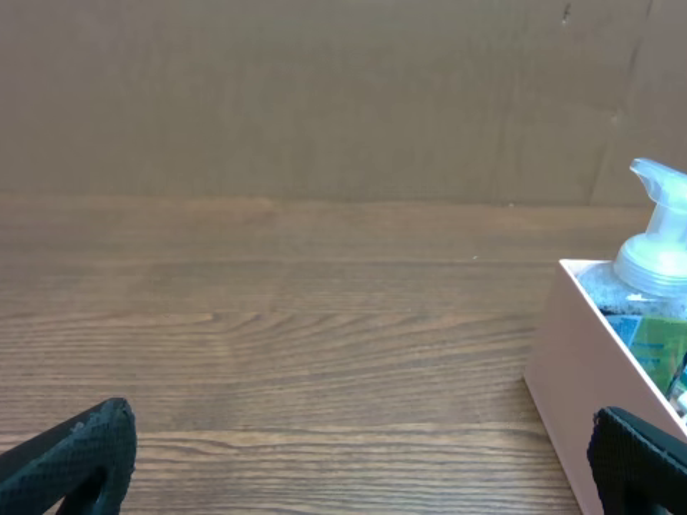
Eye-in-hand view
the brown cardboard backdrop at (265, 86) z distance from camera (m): 0.538
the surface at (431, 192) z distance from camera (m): 0.614
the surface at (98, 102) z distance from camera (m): 0.541
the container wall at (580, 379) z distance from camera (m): 0.259
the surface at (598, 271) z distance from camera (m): 0.281
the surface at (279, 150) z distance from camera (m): 0.578
